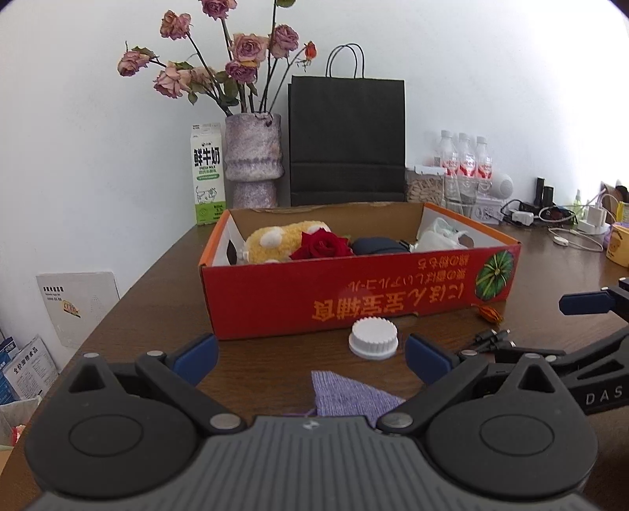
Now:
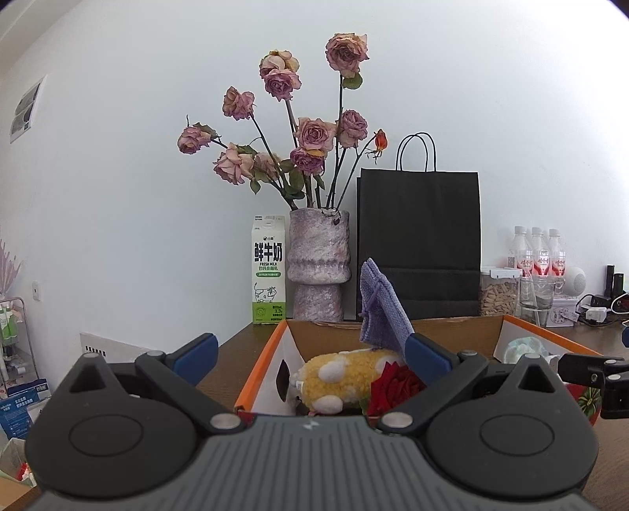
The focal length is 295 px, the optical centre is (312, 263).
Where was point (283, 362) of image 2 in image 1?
[230, 241]
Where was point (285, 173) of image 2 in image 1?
[220, 83]
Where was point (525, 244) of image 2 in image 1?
[451, 147]
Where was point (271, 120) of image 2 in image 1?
[208, 37]
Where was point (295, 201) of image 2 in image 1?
[230, 108]
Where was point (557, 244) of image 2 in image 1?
[484, 150]
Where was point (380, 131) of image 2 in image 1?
[310, 42]
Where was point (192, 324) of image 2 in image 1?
[140, 238]
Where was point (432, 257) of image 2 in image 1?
[359, 153]
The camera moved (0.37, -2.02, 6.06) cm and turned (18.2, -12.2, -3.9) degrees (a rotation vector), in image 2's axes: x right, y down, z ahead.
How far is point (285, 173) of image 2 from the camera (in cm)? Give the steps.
Same point in image 1: (220, 83)
Lens distortion: too large to triangulate
Estimated depth ≈ 58.2 cm
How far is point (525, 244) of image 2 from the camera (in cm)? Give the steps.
Same point in image 1: (451, 147)
Lens distortion: too large to triangulate
Estimated depth ≈ 57.3 cm
